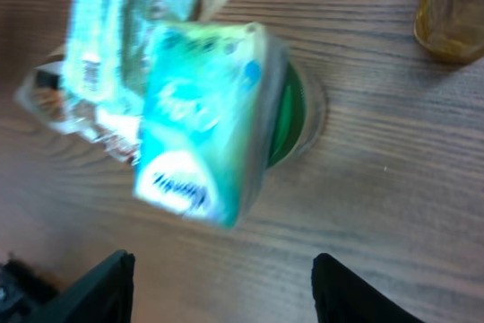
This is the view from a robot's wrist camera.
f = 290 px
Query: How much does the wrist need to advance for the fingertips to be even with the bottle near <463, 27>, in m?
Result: 0.063 metres
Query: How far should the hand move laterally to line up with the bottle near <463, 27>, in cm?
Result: right: 9.9 centimetres
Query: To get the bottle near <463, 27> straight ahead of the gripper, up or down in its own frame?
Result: up
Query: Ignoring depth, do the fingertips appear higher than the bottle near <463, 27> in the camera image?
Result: no
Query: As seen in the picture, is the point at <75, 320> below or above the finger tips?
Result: below
